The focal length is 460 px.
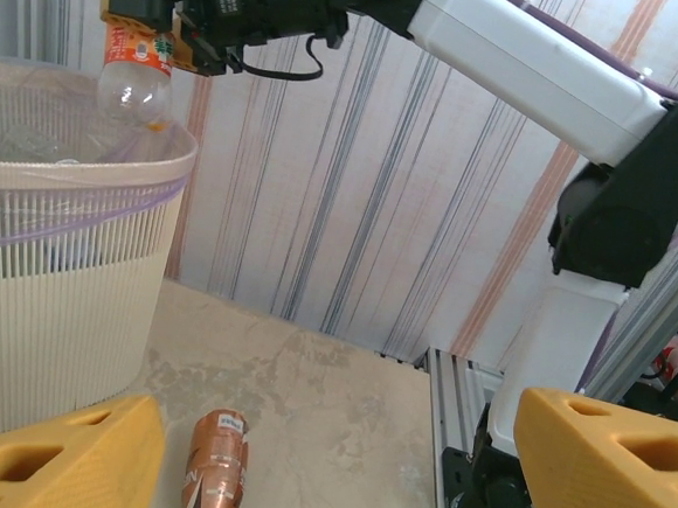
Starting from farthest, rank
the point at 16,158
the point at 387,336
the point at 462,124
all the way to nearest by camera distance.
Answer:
1. the point at 387,336
2. the point at 462,124
3. the point at 16,158

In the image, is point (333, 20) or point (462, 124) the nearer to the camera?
point (333, 20)

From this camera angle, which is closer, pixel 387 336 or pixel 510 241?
pixel 510 241

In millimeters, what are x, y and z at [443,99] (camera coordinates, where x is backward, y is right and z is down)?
(-627, 145, -214)

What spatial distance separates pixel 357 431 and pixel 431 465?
10.3cm

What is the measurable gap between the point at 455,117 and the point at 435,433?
438 mm

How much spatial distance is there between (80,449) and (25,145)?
0.556 m

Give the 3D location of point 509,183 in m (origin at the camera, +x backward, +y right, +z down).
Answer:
(-0.664, 0.247, -0.102)

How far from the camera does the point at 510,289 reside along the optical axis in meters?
0.733

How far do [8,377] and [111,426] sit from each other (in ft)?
1.386

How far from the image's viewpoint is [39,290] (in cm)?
36.6

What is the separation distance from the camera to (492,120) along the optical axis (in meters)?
0.631

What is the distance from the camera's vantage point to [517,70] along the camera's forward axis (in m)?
0.325

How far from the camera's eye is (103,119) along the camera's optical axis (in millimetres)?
526

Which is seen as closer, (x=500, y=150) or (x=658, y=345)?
(x=500, y=150)

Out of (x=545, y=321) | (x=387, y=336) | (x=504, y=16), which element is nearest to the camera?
(x=504, y=16)

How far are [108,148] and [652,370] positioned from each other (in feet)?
3.360

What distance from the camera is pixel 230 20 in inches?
14.59

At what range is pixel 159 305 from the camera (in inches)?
26.58

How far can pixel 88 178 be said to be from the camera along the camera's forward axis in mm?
332

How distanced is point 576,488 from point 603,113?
31.9 cm

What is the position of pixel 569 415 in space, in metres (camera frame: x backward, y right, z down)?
(-0.077, 0.039, 0.027)

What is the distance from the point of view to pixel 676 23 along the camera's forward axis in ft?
1.819
